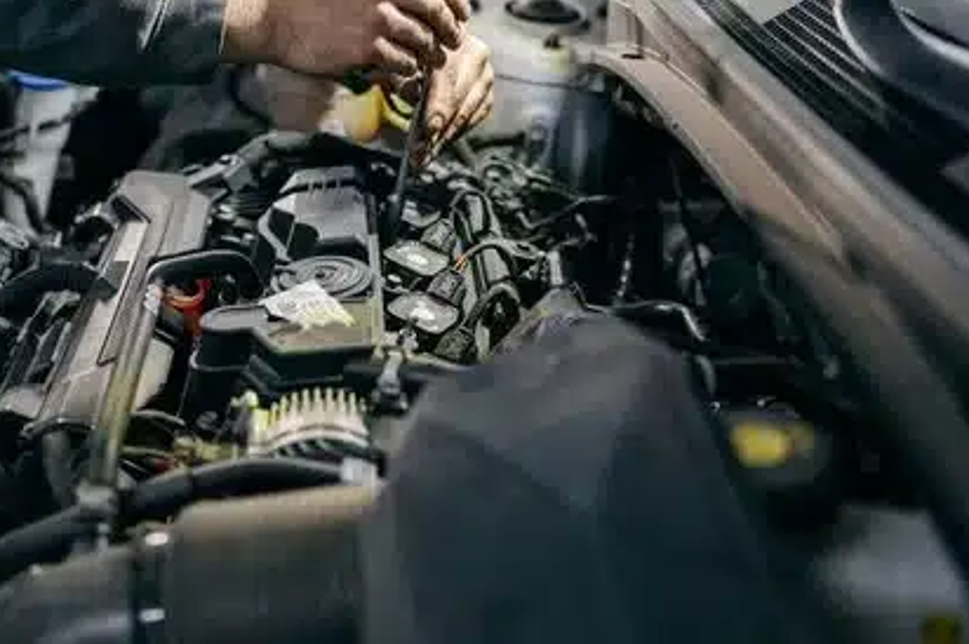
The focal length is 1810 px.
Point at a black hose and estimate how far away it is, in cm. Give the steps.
Location: (137, 353)
Opposite edges: (90, 483), (205, 250)
Span in the image = sqrt((205 - 90)^2 + (483 - 250)^2) = 260 px
Real span ≈ 18.8 cm
Depth = focal length * real span / span in the image = 1810 * 18.8 / 260 = 130.9 cm
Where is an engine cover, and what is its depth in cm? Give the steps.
Location: (107, 306)
Opposite edges: (36, 426), (184, 177)
Span in the image = sqrt((184 - 36)^2 + (426 - 177)^2) = 290 px
Real span ≈ 24.1 cm
Depth = focal length * real span / span in the image = 1810 * 24.1 / 290 = 150.4 cm
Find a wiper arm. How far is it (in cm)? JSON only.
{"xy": [887, 27], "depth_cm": 136.5}
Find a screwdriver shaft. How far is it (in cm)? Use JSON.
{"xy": [417, 116], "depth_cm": 165.4}
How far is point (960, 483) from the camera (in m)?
1.07
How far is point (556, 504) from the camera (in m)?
1.06
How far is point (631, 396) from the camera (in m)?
1.11
